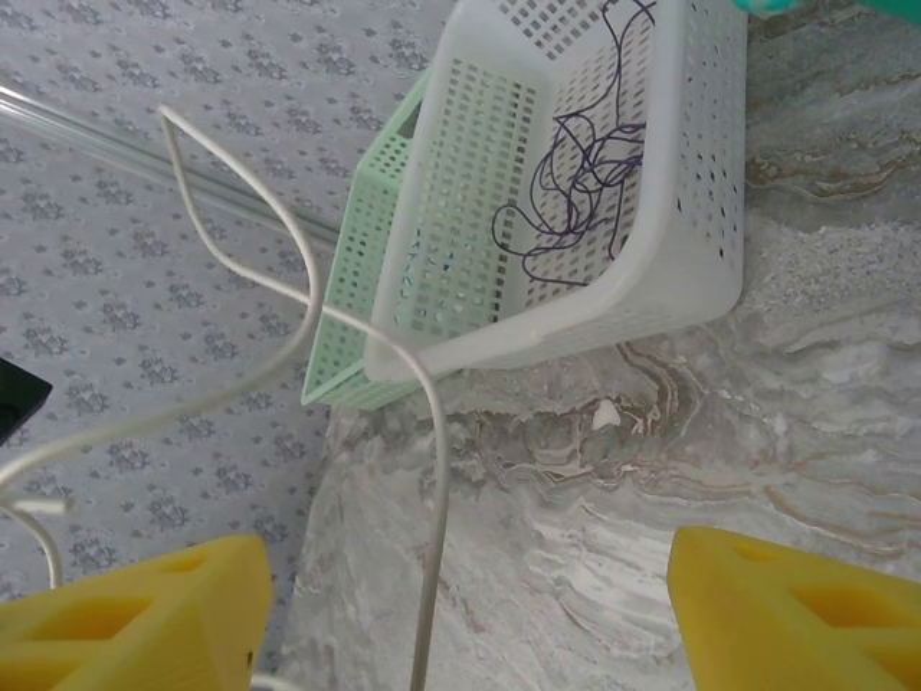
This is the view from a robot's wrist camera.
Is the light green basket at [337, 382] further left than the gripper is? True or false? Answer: True
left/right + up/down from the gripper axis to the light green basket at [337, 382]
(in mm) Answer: It's 115 millimeters to the left and 179 millimeters down.
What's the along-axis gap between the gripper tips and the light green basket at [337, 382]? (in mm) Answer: Still 385 millimeters.
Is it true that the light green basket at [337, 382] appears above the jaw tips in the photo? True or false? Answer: True.
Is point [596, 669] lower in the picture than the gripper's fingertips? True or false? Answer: True.
